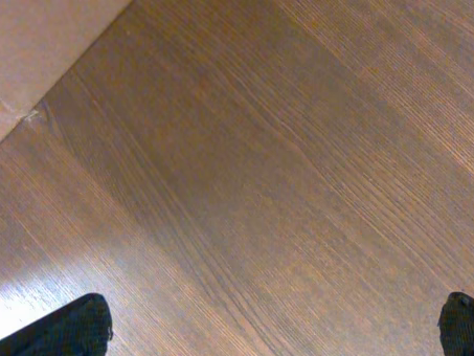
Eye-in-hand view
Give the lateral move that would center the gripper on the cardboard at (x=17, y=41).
About 0.26 m to the left, I think.
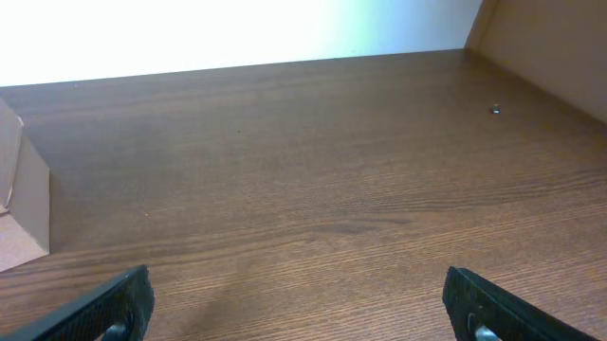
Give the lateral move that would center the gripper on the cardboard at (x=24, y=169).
About 0.26 m to the left, I think.
